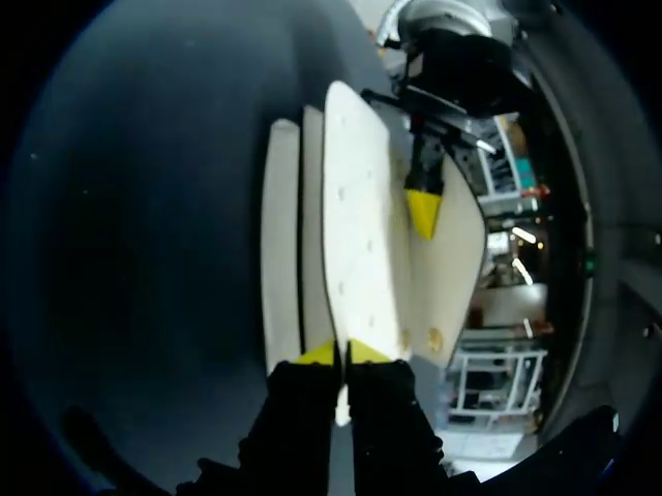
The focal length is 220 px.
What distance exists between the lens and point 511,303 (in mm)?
3380

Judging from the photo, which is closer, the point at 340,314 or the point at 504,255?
the point at 340,314

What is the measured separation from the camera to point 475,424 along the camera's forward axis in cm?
252.5

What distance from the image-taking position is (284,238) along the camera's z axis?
137mm

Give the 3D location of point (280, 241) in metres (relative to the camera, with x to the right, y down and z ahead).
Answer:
(-0.038, -0.010, 0.134)

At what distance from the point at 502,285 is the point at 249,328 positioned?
187.43 inches

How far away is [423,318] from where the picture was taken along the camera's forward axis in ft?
0.55

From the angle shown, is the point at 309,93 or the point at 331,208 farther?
the point at 309,93

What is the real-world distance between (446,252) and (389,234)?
1.76 inches

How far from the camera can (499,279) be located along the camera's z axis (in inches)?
141.68

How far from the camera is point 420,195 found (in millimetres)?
155

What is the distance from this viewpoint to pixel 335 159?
0.366ft

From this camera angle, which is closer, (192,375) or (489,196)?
(192,375)

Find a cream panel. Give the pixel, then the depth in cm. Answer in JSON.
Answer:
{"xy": [357, 228], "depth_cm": 12.6}

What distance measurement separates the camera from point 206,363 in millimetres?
91

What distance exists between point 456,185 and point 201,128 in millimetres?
175

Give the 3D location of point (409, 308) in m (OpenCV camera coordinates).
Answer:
(0.057, 0.044, 0.179)

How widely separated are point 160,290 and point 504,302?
4839mm
